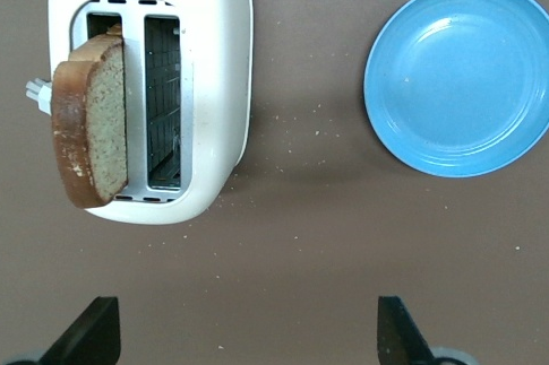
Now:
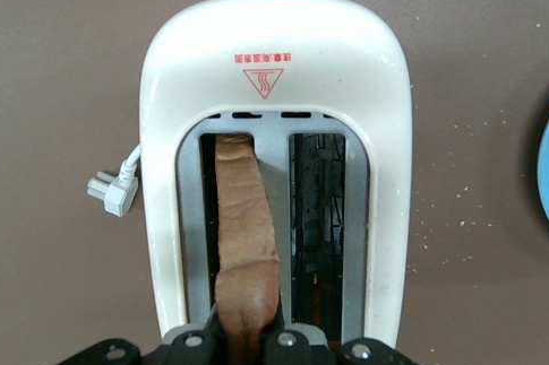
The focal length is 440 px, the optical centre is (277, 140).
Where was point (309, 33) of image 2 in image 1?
out of view
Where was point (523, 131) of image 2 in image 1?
[361, 62]
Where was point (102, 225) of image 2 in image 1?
[38, 125]
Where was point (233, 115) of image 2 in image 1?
[108, 1]
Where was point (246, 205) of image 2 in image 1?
[103, 46]
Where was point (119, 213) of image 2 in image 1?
[51, 110]
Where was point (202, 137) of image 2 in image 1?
[88, 16]
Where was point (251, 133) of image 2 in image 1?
[120, 14]
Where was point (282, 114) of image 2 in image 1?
[139, 1]
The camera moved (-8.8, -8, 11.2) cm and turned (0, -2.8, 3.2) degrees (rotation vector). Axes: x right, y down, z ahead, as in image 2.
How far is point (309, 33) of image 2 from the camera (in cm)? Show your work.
In image 1: out of view, so can't triangulate
Depth ~ 18.4 cm
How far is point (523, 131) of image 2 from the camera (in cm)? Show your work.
In image 1: (361, 62)
Lens distortion: small
Without the rotation = (361, 62) rotated by (0, 2.8, -3.2) degrees = (379, 56)
Parallax in x = 379 - 523 = -144 px
Pixels from centre = 379 - 277 = 102 px
Depth = (focal length * move right - pixels from centre * move ahead) / parallax = (440 * (-8.8) - 102 * 11.2) / (-144) = (-3872 - 1142.4) / (-144) = -5014.4 / (-144) = 34.8 cm
